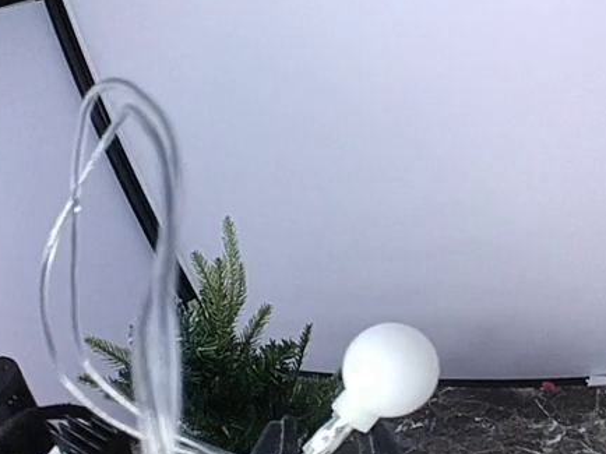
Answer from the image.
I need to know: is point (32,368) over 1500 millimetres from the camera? No
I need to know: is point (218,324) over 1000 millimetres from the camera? No
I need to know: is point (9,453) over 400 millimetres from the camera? No
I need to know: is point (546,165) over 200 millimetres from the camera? Yes
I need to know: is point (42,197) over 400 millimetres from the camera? Yes
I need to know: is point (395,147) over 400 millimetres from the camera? Yes
